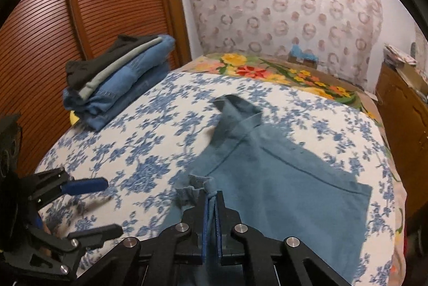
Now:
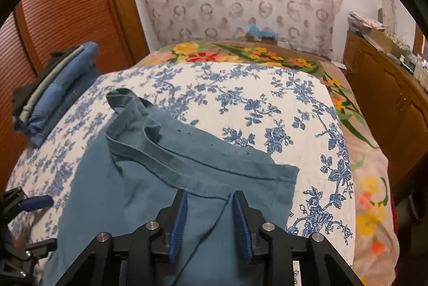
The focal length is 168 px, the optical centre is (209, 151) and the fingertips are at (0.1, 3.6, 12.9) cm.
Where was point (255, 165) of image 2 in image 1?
[350, 183]
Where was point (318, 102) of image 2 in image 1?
[375, 141]
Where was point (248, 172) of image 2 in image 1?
[347, 187]
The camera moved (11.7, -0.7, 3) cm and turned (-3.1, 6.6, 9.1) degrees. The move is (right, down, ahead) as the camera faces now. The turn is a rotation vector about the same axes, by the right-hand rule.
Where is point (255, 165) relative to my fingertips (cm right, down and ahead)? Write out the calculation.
Match in image 1: (350, 183)
Lens distortion: too large to triangulate
Depth ≈ 13.6 cm
Right of the camera = (x − centre x) × depth ÷ focal length = (255 − 209) × 13.6 ÷ 168 = 3.7 cm
Down from the camera = (y − centre y) × depth ÷ focal length = (165 − 151) × 13.6 ÷ 168 = 1.1 cm
From the fingertips = (right, down, depth) − fingertips = (3.7, 1.1, 13.6) − (0.1, 3.6, 12.9) = (3.6, -2.5, 0.7) cm
Between the fingers? no
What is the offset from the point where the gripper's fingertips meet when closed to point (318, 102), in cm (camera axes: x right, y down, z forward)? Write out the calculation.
Match in image 1: (375, 141)
Lens distortion: too large to triangulate
Depth ≈ 18.7 cm
Right of the camera ≈ 14.8 cm
Down from the camera ≈ -6.7 cm
From the fingertips = (right, down, depth) − fingertips = (14.8, -6.7, 18.7) − (0.1, 3.6, 12.9) = (14.7, -10.3, 5.8) cm
Between the fingers? no
